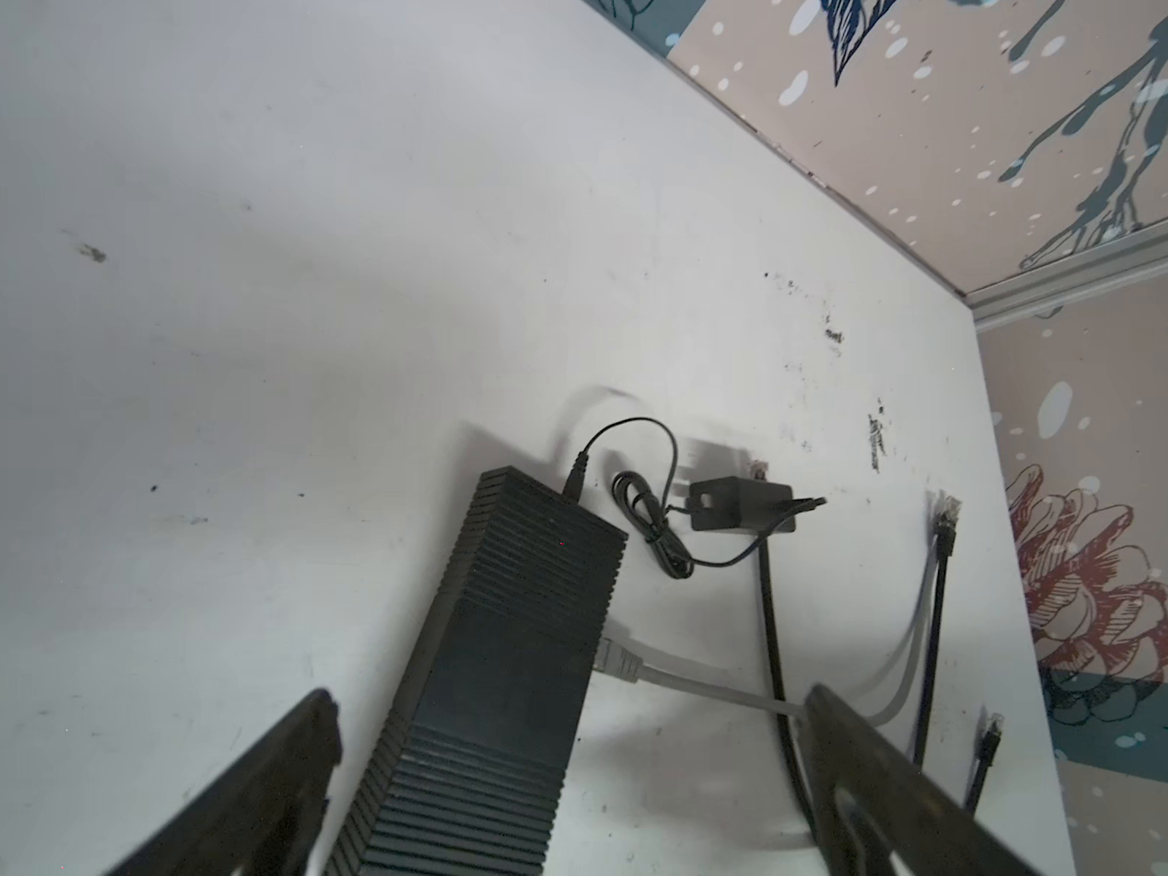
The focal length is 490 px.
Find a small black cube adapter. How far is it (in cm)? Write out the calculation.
Position in the image: (727, 503)
Edge pixels: (687, 502), (791, 505)
Apparent size = sqrt((791 - 687)^2 + (505 - 502)^2) = 104 px
Physical size ≈ 5.7 cm
Distance = focal length * physical size / apparent size = 490 * 5.7 / 104 = 26.9 cm
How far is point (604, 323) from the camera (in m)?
0.276
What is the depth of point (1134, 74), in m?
0.402
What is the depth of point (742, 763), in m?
0.266
